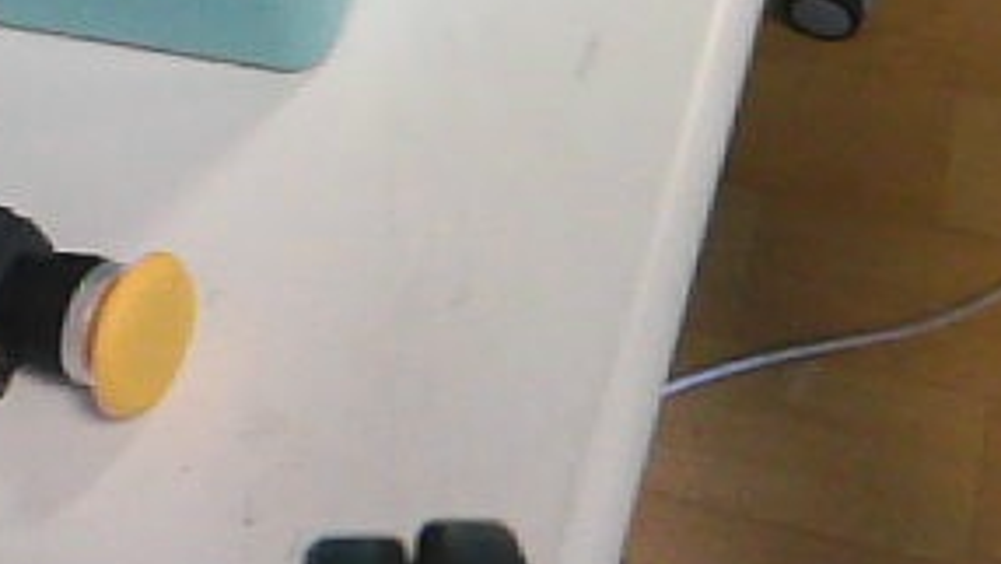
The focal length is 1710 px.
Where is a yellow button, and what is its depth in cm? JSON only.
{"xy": [145, 320], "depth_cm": 38.9}
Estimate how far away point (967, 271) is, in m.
1.29
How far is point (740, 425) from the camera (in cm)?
123.5
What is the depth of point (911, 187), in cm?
133.1
